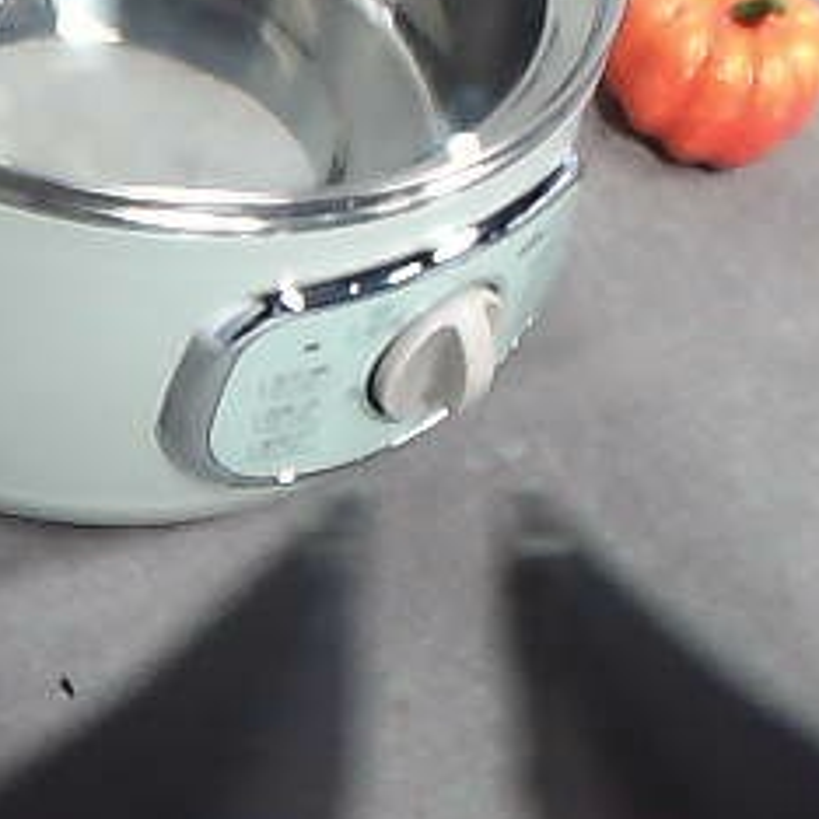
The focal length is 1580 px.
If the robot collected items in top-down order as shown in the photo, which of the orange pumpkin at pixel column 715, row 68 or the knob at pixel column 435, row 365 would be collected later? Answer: the knob
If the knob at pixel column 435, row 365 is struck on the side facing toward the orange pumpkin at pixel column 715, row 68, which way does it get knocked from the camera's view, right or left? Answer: left
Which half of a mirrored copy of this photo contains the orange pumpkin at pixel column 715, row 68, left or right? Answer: left
